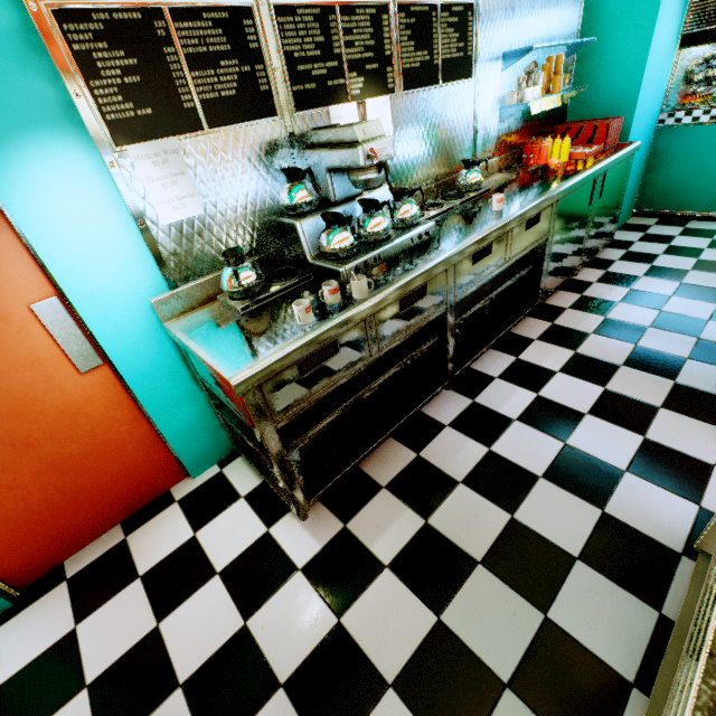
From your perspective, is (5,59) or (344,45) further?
(344,45)

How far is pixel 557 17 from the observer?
3590 mm

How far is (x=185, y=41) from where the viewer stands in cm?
168

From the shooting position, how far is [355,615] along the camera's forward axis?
1.72 meters

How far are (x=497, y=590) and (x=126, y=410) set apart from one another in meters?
2.25

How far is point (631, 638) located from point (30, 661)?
2.81 m

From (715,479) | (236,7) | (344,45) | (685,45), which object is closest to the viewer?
(236,7)

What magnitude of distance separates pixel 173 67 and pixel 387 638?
2.83 meters

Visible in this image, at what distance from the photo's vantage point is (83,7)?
1.43 meters

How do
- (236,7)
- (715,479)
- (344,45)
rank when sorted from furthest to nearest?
(344,45) > (715,479) > (236,7)

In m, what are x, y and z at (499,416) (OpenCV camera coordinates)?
(1.02, 0.42, 2.58)

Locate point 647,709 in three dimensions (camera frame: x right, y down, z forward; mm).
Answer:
(1058, 1287, 1310)

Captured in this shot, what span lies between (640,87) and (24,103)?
528 cm

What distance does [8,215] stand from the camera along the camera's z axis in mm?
1542

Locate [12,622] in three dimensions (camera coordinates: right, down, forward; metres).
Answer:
(-1.88, 1.44, 1.95)

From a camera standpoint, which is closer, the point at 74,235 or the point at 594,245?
the point at 74,235

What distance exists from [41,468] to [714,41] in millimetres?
7177

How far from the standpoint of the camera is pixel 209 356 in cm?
165

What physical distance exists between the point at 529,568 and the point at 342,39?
124 inches

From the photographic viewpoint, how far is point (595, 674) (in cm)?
143

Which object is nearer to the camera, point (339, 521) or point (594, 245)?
point (339, 521)

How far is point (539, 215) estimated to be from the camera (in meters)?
2.88

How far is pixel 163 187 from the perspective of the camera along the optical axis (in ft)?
5.90
